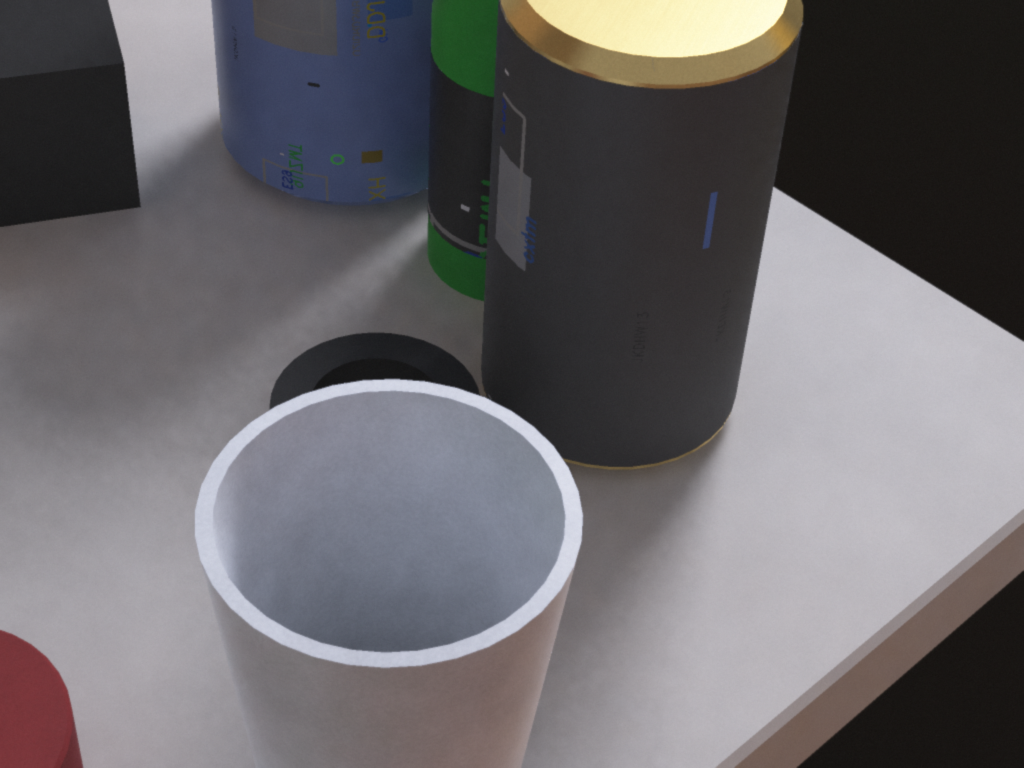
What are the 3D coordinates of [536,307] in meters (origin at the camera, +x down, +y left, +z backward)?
(-0.018, -0.006, -0.437)

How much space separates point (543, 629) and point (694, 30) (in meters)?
0.141

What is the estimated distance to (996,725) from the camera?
3.341ft

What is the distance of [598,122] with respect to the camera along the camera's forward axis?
394mm

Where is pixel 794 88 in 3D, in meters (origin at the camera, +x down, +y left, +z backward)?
(-0.143, -0.136, -0.908)

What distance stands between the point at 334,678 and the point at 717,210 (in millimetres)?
157

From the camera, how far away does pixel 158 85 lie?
579mm

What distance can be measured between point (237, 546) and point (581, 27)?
0.132 m

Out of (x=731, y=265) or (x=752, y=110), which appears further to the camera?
(x=731, y=265)

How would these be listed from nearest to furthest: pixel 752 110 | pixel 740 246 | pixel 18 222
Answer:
pixel 752 110 → pixel 740 246 → pixel 18 222

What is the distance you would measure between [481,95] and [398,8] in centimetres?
4.2

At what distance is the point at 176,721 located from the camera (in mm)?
408

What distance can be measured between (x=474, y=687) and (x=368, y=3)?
232mm

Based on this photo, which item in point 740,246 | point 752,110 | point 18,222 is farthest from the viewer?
point 18,222

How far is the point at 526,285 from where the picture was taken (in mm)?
436

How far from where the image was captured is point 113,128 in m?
0.515

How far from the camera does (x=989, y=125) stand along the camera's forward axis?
32.69 inches

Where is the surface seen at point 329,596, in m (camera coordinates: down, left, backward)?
(0.042, 0.036, -0.373)

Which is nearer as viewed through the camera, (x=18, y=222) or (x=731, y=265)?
(x=731, y=265)

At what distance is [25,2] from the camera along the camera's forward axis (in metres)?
0.520

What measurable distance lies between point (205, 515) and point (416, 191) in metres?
0.229

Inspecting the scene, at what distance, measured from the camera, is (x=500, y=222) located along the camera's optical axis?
0.436 meters

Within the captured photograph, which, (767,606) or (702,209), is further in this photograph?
(767,606)
